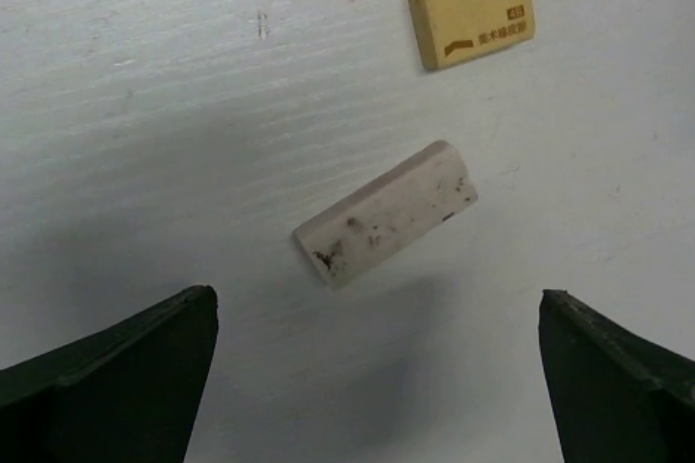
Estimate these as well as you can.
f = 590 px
Based on the photo, the length of the dirty white eraser located at (428,189) is estimated at 5.3 centimetres.
The true width of the dirty white eraser located at (428,189) is 2.2 centimetres.
